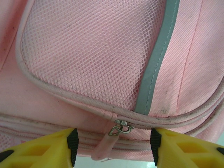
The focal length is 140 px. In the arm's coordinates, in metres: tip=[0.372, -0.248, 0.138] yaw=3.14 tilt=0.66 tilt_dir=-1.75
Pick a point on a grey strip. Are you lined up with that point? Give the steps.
Grey strip: at (155, 63)
Spot straight below the gripper: (114, 135)
Error right in the image ≈ 0.026 m
Error up in the image ≈ 0.046 m
Image right, in the arm's axes = (cos(yaw), sin(yaw)) = (cos(3.14), sin(3.14)) = (-1.000, 0.002)
Image up, in the arm's axes = (-sin(yaw), cos(yaw)) = (-0.002, -1.000)
Move = error right × image right + error up × image up = 0.026 × (-1.000, 0.002) + 0.046 × (-0.002, -1.000) = (-0.026, -0.046) m
Target = tip + move = (0.372, -0.248) + (-0.026, -0.046) = (0.346, -0.294) m
Length of the move = √((-0.026)² + (-0.046)²) = 0.053 m
Lined up (within 0.02 m)? 0.053 ≥ 0.02, so no
